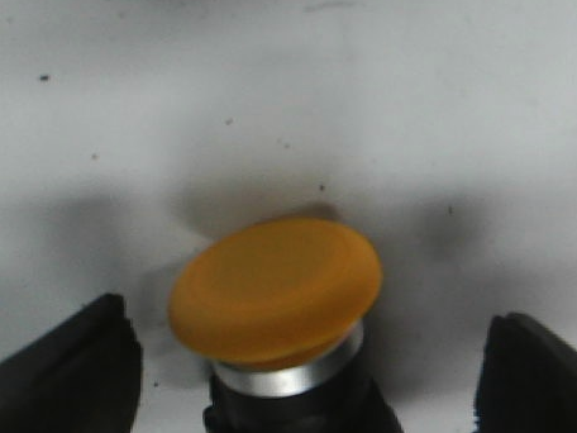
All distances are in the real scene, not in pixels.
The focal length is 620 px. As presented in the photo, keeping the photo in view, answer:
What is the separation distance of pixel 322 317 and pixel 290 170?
0.110ft

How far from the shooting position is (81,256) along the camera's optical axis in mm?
122

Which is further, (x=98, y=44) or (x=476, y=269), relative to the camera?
(x=476, y=269)

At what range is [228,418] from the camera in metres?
0.116

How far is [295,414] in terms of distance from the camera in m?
0.108

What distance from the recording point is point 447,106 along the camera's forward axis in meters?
0.124

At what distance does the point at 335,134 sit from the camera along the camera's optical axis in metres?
0.122

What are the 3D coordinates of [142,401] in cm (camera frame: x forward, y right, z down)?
(13.5, -3.1, 3.9)

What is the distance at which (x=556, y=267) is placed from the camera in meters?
0.142

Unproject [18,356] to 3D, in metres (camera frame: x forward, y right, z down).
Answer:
(0.092, -0.038, 0.020)

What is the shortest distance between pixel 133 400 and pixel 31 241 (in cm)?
3.5

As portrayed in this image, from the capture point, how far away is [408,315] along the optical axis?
0.139 metres

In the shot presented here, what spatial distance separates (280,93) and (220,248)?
3.1 cm

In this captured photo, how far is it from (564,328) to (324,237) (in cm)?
7.3

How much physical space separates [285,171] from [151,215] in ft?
0.089

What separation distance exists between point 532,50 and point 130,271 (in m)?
0.092

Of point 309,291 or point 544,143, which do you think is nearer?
point 309,291

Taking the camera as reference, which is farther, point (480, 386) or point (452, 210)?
point (452, 210)

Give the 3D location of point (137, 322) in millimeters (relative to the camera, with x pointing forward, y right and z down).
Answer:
(128, -30, 21)

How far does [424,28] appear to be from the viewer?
0.389 ft

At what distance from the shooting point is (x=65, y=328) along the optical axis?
0.331ft
